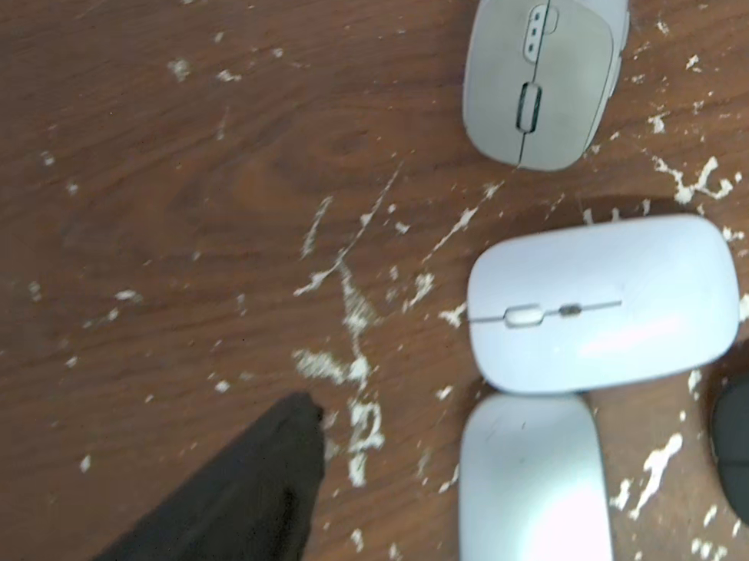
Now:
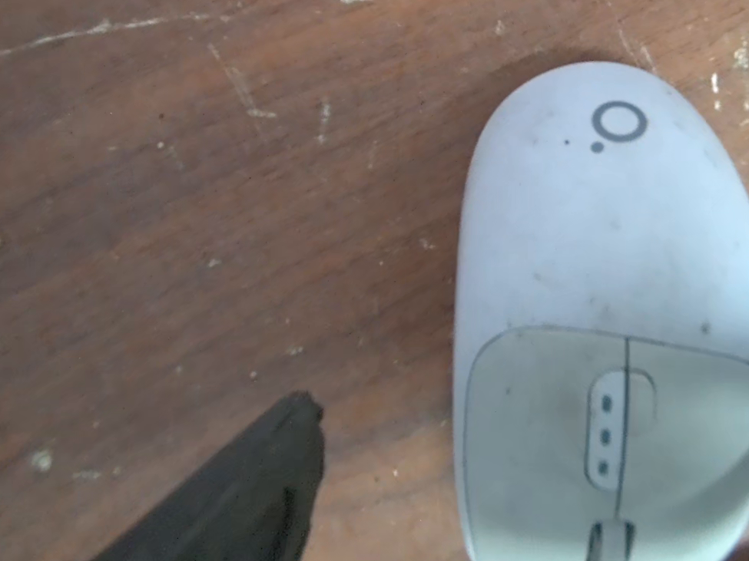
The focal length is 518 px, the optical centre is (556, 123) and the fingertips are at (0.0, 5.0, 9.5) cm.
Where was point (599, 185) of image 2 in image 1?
out of view
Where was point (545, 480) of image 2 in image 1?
[505, 55]
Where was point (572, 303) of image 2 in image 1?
out of view
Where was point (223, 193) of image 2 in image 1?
out of view
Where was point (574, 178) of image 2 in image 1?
out of view
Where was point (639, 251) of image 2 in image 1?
out of view
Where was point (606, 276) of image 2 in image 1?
out of view
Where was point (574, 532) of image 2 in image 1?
[514, 87]
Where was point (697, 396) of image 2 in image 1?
[577, 23]
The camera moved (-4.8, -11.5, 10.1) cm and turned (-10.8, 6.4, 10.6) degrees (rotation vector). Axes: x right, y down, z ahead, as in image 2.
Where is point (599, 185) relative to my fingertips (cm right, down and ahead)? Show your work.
Same point in image 1: out of view, so can't triangulate
Depth by eye ~ 9.6 cm
Right of the camera = (x - centre x) * depth / focal length = (599 - 556) * 9.6 / 518 = 0.8 cm
Down from the camera = (y - centre y) * depth / focal length = (185 - 123) * 9.6 / 518 = 1.1 cm
From the fingertips = (right, down, depth) - fingertips = (0.8, 1.1, 9.6) - (0.0, 5.0, 9.5) = (0.8, -3.9, 0.1) cm
If I closed now, would that point be between the fingertips? no
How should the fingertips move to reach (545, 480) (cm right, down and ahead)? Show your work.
Same point in image 1: (505, 55)
Lens distortion: small
Without the rotation = (505, 55) rotated by (10.8, -6.4, -10.6) degrees = (420, -33)
Disparity in y = -33 - 480 = -513 px
Pixels from centre = -33 - 123 = -156 px
Depth = (focal length * move down - pixels from centre * move ahead) / disparity = (518 * (-11.5) - (-156) * 10.1) / (-513) = (-5957 - (-1575.6)) / (-513) = -4381.4 / (-513) = 8.5 cm
Right of the camera ~ -0.2 cm
Down from the camera ~ 5.5 cm
From the fingertips = (right, down, depth) - fingertips = (-0.2, 5.5, 8.5) - (0.0, 5.0, 9.5) = (-0.2, 0.5, -1.0) cm
If I closed now, would that point be between the fingertips? yes
